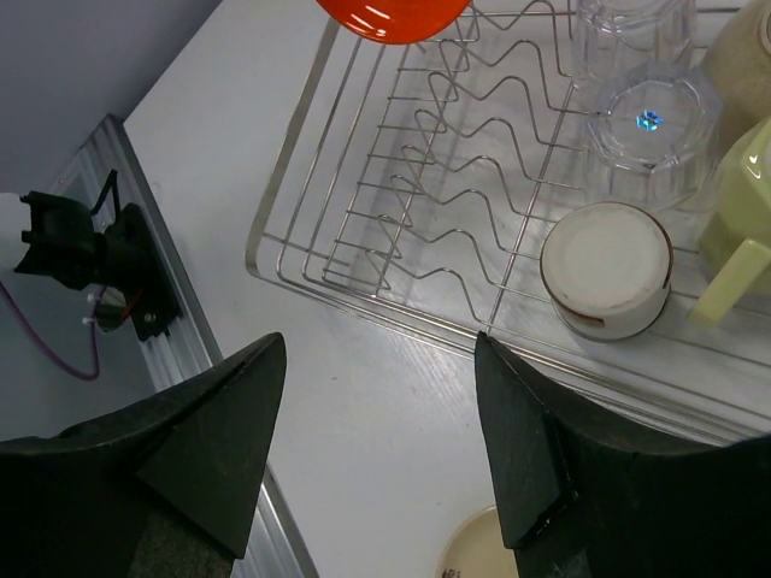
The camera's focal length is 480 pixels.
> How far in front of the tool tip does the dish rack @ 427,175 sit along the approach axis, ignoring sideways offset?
The dish rack: 0.285 m.
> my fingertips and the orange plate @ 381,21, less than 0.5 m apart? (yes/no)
Yes.
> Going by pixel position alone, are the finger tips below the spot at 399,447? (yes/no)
No.
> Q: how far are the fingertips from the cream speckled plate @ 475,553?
The gap is 0.286 m.
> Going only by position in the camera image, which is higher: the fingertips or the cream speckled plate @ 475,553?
In the camera image, the fingertips appear higher than the cream speckled plate @ 475,553.
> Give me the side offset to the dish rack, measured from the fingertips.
Approximately 0.033 m to the right.
